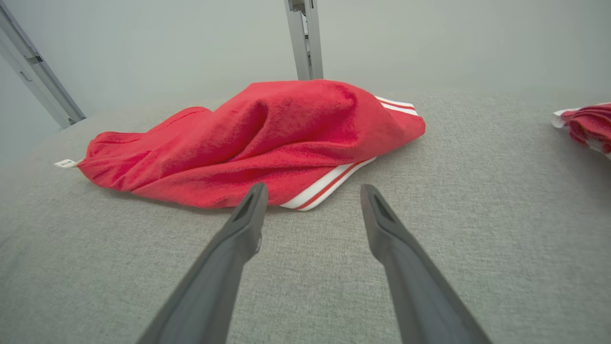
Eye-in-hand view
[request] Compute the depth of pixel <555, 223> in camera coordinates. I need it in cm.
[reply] about 16.3 centimeters
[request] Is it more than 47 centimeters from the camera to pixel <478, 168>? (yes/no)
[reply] no
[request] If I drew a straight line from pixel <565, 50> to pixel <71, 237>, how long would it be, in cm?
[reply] about 97.0 centimeters
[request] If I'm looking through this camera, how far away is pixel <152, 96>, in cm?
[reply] about 84.6 centimeters
